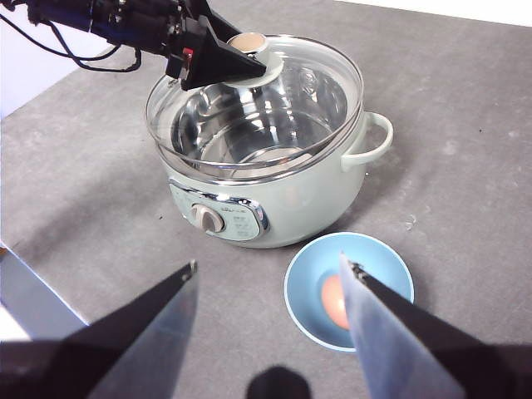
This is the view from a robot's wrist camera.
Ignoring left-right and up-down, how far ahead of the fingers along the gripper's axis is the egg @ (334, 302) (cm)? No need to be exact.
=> Roughly 19 cm
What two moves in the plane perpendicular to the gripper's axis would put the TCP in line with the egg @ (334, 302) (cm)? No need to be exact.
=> Right: 6 cm, down: 16 cm
